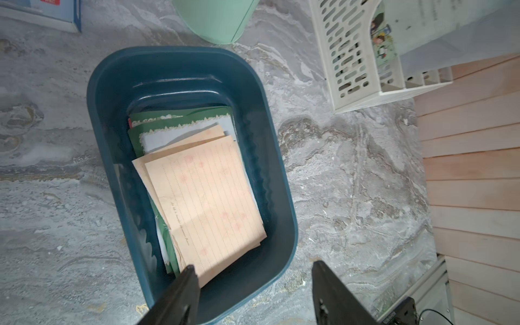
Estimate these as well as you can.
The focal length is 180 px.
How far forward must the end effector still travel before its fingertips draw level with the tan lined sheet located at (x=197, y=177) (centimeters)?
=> Still 13.1 centimeters.
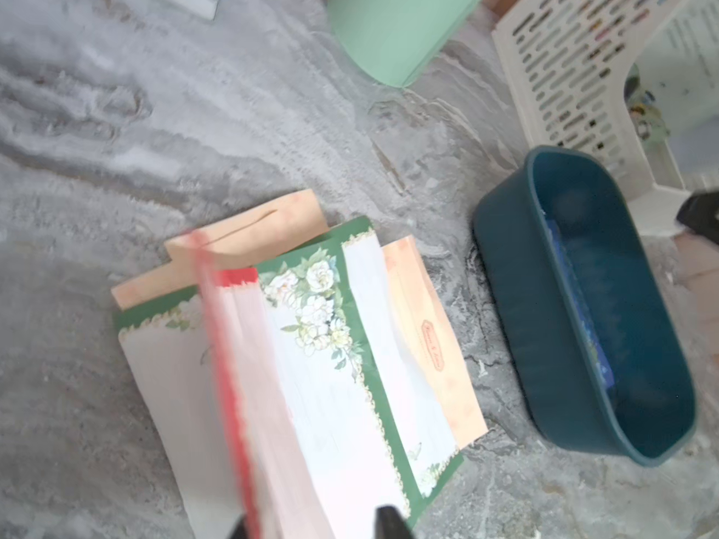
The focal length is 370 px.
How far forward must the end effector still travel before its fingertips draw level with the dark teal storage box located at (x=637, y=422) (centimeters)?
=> Still 18.3 centimeters.
